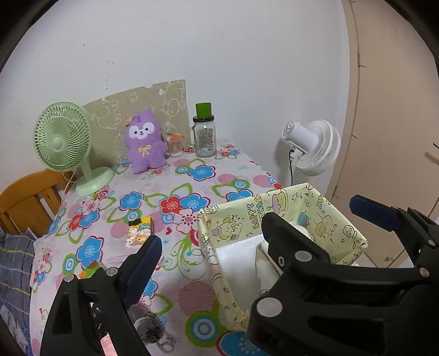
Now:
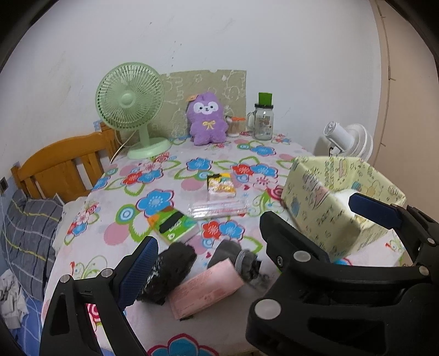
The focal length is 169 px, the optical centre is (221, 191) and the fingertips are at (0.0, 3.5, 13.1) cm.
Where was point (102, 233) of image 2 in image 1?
[55, 283]
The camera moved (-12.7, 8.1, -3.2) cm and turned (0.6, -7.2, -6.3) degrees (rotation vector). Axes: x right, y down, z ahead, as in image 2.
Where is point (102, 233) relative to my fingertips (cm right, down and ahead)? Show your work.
In image 1: (55, 283)
Lens distortion: too large to triangulate
Depth ≈ 25.4 cm
Right of the camera ≈ -22.3 cm
Down from the camera ≈ 7.9 cm
From the fingertips = (right, down, depth) − fingertips = (-22.3, 7.9, 25.4) − (0.0, 3.5, 13.1) = (-22.3, 4.4, 12.3) cm
If I closed now, would that point be between the fingertips? no
